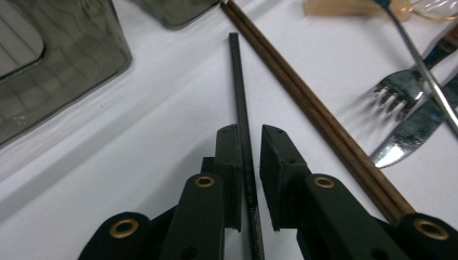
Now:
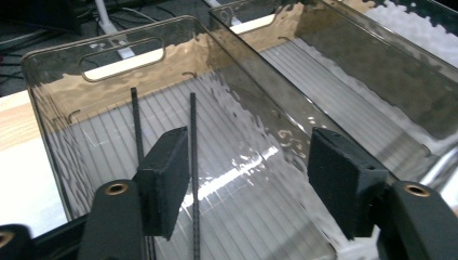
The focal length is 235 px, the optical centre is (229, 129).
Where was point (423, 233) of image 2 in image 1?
on the gripper
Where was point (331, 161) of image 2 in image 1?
on the gripper
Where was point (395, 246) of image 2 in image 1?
on the gripper
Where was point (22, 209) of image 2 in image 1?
out of view
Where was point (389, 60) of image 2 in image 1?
out of view
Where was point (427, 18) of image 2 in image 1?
out of view
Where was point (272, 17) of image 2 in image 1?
out of view
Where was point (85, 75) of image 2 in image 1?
out of view
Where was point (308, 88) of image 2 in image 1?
out of view
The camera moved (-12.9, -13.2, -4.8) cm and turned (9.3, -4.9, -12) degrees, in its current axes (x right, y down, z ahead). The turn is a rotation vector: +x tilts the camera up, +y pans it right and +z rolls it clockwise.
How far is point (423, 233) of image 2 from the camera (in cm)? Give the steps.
Match in image 1: it moves with the camera, so can't triangulate
Depth: about 5.1 cm
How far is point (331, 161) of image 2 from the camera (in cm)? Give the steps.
Match in image 1: it moves with the camera, so can't triangulate
Depth: about 8.5 cm
